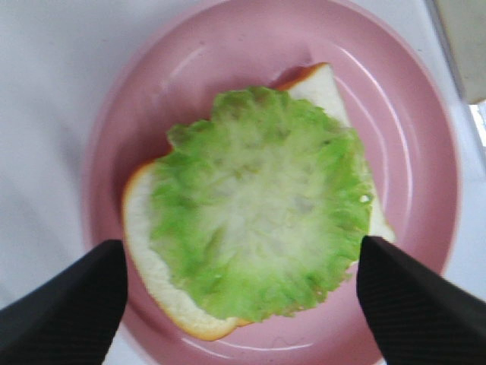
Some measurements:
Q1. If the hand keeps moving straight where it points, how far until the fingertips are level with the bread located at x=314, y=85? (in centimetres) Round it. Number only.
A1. 9

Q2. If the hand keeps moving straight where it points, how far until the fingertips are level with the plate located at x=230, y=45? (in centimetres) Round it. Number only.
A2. 9

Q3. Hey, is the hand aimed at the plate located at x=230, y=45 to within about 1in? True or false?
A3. false

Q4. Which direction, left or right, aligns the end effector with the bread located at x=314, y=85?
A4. right

